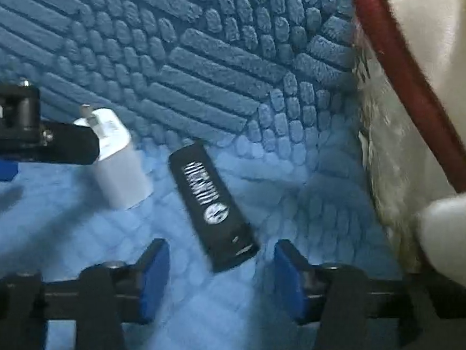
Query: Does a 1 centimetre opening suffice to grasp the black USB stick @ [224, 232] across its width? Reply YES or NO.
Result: NO
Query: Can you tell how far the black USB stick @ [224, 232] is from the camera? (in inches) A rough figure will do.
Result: I'd estimate 8 inches.
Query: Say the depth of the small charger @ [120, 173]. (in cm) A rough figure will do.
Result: 21 centimetres from the camera.
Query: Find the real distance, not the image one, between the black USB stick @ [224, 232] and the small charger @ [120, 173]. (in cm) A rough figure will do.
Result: It comes to 6 centimetres.
